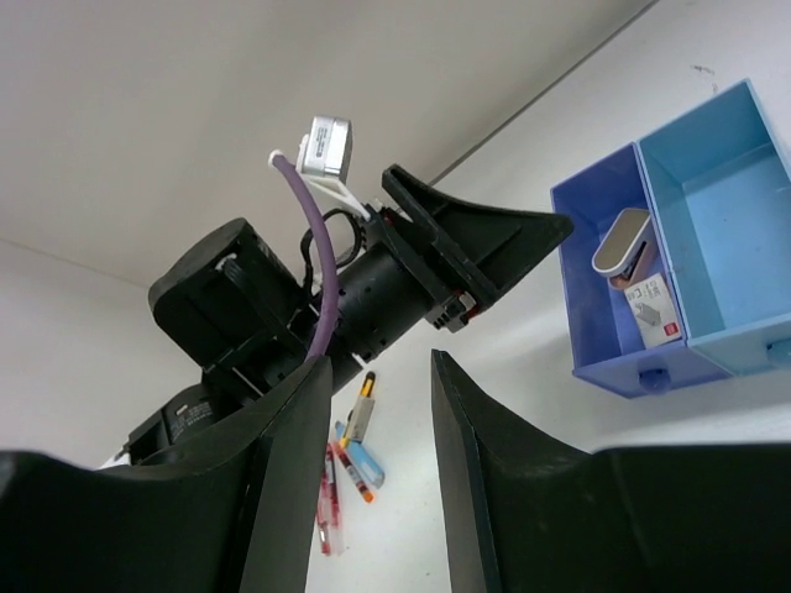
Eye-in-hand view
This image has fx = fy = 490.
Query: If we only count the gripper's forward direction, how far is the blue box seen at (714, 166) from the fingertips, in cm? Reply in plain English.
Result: Only counting the approach direction, the blue box seen at (714, 166) is forward of the fingertip plane by 23.2 centimeters.
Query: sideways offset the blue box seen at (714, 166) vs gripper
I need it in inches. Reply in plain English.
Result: To line the gripper up with the blue box seen at (714, 166), it needs to move 9.8 inches right.
